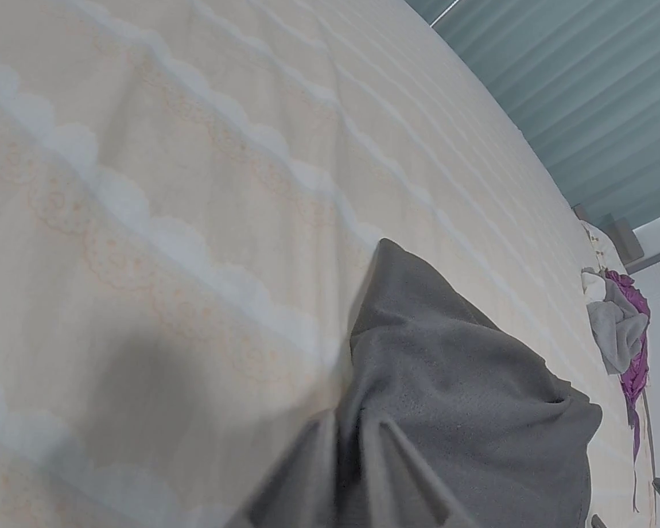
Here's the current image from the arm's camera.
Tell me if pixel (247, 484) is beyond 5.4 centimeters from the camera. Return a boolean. true
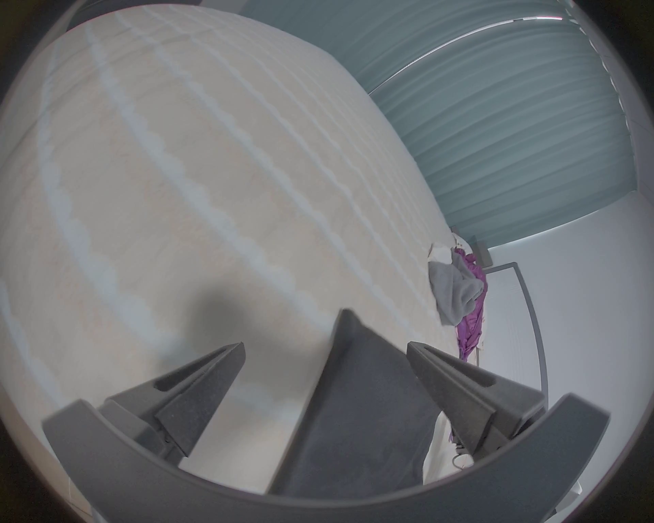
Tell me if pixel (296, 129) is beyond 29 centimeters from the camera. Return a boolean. false
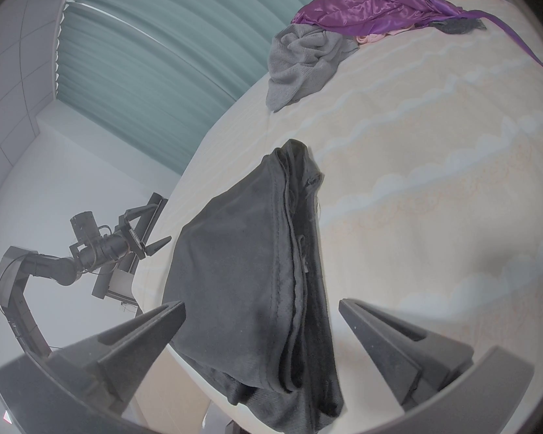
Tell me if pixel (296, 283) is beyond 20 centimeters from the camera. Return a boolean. false
